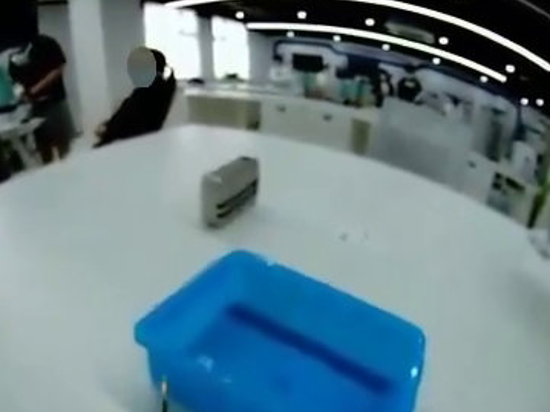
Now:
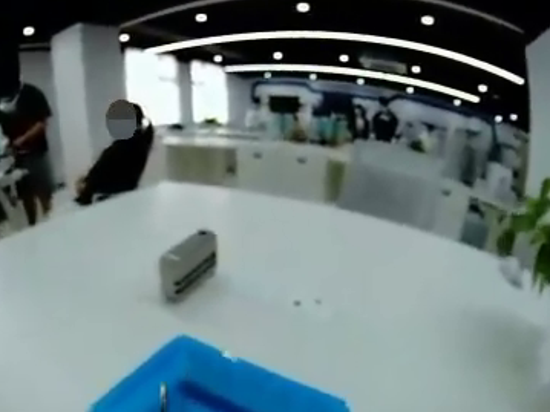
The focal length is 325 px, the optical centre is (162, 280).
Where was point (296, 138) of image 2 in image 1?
[320, 97]
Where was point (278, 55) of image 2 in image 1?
[302, 15]
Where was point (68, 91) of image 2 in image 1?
[85, 42]
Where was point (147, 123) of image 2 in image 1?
[170, 71]
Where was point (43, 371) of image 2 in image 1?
[71, 296]
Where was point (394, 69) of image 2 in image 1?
[421, 38]
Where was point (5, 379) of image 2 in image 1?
[27, 306]
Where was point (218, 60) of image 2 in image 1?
[240, 17]
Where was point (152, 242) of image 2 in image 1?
[184, 175]
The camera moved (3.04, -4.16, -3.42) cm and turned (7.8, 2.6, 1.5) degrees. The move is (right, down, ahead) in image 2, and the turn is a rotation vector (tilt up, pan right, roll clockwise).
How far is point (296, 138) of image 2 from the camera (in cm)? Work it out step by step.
In image 1: (320, 97)
Lens distortion: too large to triangulate
Estimated depth ≈ 446.2 cm
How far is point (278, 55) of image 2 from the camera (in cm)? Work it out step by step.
In image 1: (302, 15)
Lens distortion: too large to triangulate
Estimated depth ≈ 436.4 cm
